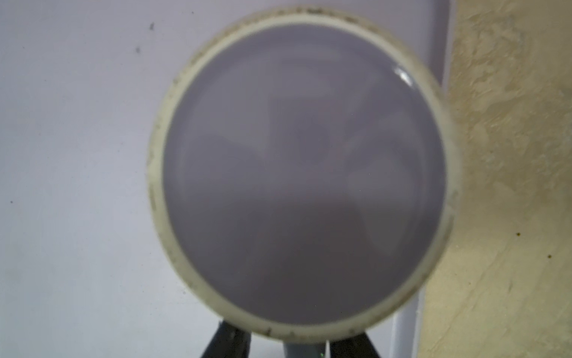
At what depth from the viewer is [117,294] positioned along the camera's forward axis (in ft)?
0.54

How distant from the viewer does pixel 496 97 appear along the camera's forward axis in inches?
5.32

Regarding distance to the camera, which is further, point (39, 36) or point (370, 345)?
point (39, 36)

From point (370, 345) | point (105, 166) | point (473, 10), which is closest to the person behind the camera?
point (370, 345)

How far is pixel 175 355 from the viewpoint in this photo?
0.17 meters

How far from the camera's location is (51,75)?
150 millimetres

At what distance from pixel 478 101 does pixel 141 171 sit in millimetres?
196

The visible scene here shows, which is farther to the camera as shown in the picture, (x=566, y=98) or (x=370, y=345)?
(x=566, y=98)

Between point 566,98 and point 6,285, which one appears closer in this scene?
point 566,98

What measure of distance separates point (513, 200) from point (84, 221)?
9.91 inches

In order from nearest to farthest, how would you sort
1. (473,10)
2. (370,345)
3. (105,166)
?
(370,345) → (473,10) → (105,166)

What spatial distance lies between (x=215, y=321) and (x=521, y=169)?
0.639 feet

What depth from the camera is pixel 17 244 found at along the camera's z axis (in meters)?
0.16

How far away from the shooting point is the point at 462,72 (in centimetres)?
13.5

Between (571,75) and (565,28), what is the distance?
0.076 ft

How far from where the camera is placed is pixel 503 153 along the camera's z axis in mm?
138

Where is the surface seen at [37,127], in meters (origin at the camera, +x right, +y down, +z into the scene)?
(-0.150, -0.030, 0.154)

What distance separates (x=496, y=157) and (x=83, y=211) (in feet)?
0.80

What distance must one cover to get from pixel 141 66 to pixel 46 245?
121mm

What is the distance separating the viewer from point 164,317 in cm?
16.3

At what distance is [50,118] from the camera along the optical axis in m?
0.15

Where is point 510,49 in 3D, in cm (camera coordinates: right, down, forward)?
(12.1, -6.6, 13.2)

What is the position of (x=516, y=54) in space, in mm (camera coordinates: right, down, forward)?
(124, -63, 132)
